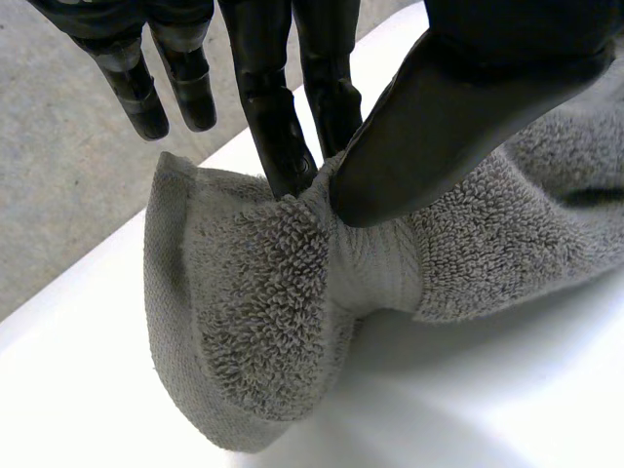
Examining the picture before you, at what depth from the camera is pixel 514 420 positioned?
194 mm

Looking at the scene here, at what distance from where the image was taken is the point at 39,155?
0.591 meters

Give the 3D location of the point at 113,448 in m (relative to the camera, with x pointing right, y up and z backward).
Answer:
(-0.152, -0.162, -0.289)

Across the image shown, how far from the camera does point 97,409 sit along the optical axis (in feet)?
1.073

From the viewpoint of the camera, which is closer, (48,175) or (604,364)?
(604,364)

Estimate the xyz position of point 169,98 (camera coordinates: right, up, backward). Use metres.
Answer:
(-0.260, 0.250, -0.689)

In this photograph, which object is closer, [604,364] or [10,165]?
[604,364]

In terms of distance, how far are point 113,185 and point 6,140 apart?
15.6 cm

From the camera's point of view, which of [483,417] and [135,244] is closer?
[483,417]

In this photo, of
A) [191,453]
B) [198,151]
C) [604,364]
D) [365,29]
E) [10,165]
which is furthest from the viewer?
[365,29]

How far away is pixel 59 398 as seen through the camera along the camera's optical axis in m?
0.364

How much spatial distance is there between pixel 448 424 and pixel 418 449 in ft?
0.069

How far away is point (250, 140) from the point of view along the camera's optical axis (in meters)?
0.701

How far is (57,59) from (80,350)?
1.482ft

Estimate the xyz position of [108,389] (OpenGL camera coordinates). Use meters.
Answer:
(-0.183, -0.137, -0.340)

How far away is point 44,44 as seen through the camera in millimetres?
569

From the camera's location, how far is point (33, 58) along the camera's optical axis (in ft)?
1.851

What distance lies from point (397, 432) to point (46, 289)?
631 mm

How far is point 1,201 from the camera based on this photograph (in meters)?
0.574

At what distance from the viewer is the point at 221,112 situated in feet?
2.476

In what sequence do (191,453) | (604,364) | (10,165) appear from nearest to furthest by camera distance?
(604,364) < (191,453) < (10,165)

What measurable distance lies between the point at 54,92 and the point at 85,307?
34.8cm

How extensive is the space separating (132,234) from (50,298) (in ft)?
0.490
